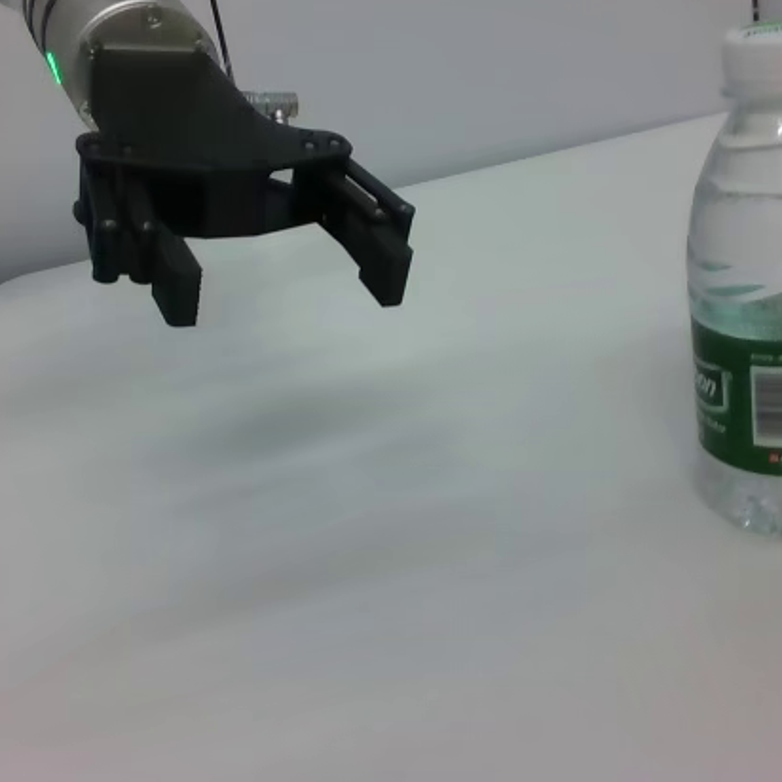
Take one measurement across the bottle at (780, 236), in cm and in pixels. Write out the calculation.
Actual span: about 18.2 cm
Edge pixels: (780, 21), (780, 534)
Apparent span = 534 - 21 = 513 px
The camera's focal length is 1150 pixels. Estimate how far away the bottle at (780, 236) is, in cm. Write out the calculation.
Depth = focal length * actual span / apparent span = 1150 * 18.2 / 513 = 40.8 cm
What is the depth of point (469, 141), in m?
0.878
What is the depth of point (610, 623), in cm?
39.5
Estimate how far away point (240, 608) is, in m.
0.434
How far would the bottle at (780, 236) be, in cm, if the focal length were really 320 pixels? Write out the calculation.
Depth = focal length * actual span / apparent span = 320 * 18.2 / 513 = 11.4 cm
